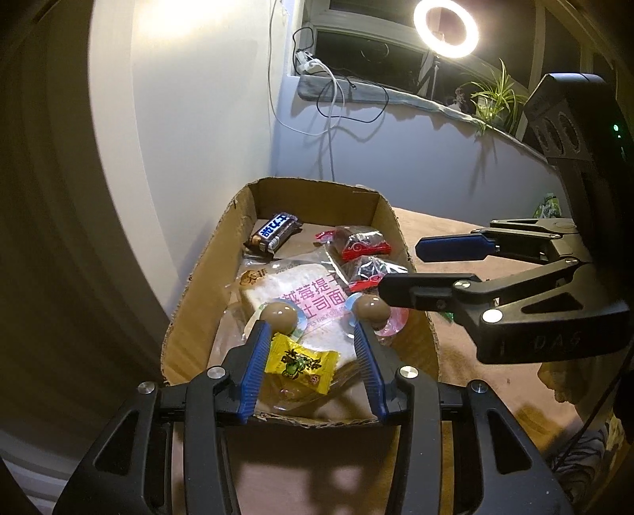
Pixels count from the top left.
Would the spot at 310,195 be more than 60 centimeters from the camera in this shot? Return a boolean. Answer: False
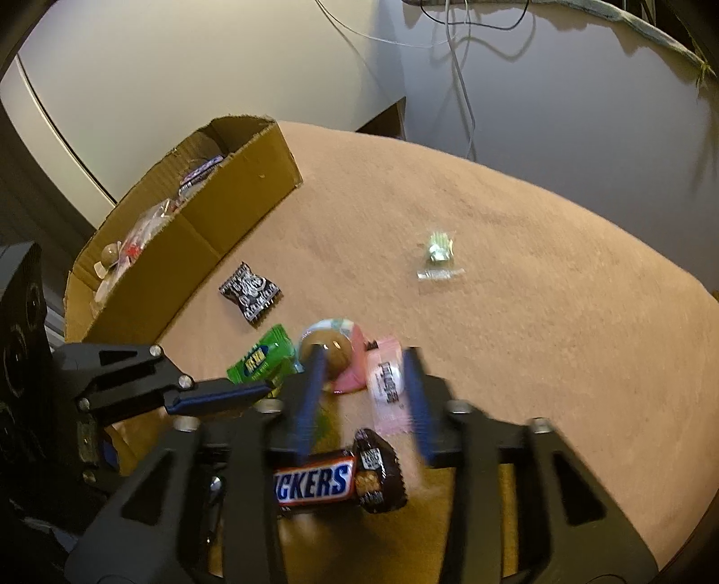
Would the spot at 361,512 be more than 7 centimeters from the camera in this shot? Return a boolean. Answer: True
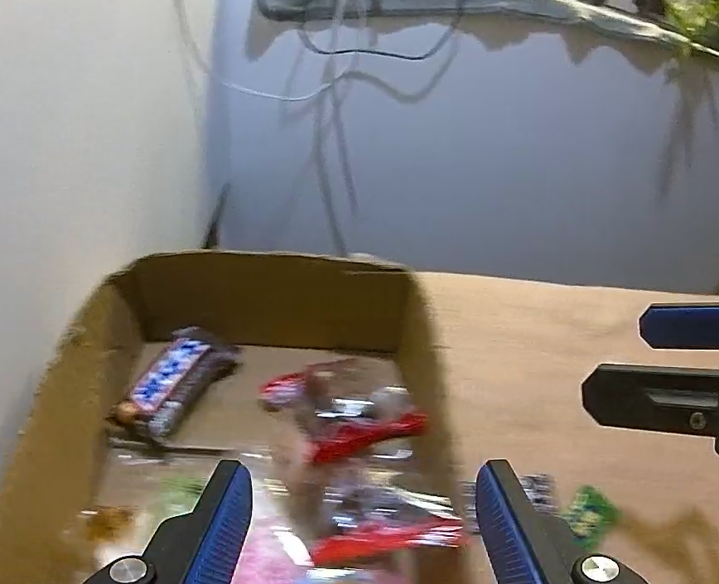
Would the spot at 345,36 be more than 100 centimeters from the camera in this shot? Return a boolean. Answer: False
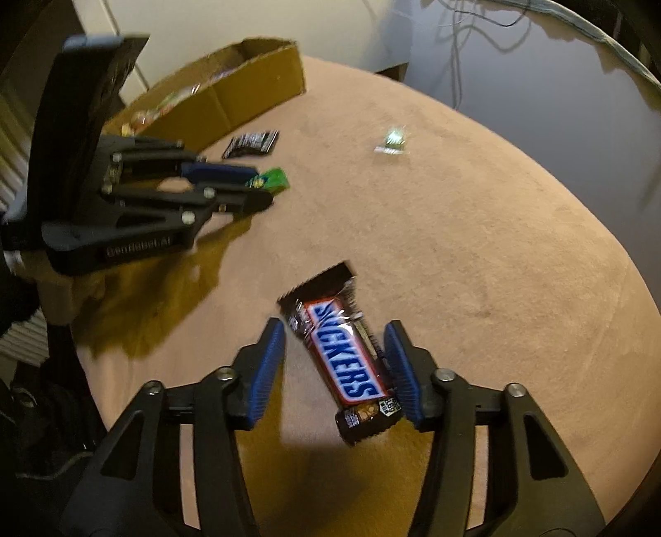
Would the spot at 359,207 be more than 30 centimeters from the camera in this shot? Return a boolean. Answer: False
